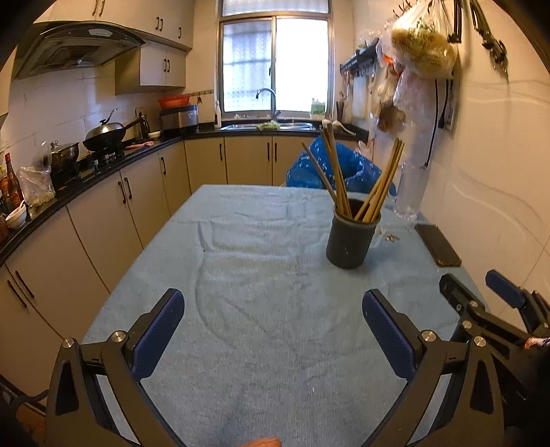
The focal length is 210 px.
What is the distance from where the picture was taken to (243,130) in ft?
4.70

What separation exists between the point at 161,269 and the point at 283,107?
202.0 cm

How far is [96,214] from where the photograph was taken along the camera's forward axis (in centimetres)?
74.2

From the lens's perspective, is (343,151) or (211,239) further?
(343,151)

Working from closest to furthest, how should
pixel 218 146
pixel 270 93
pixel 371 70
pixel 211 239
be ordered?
pixel 211 239
pixel 371 70
pixel 218 146
pixel 270 93

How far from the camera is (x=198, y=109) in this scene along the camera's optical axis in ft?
5.93

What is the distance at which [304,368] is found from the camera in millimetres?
207

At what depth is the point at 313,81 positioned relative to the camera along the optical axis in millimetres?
1680

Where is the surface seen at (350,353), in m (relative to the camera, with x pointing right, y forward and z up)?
(0.096, 0.221, -0.156)

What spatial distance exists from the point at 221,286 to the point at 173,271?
0.10 meters

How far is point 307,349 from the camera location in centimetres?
23.0

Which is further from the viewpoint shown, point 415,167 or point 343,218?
point 415,167

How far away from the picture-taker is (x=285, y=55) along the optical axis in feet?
5.12

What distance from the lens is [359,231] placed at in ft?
1.01

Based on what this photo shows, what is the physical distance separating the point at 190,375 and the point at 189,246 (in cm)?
25.8

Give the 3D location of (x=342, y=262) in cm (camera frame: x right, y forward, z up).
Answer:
(11.8, 35.0, -5.8)

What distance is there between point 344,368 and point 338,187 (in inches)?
10.05

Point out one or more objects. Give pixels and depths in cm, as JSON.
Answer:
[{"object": "black phone", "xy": [437, 244], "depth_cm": 39.4}, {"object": "dark grey utensil holder", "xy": [349, 237], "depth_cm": 31.9}, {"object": "light blue cloth", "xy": [261, 268], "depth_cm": 35.1}]
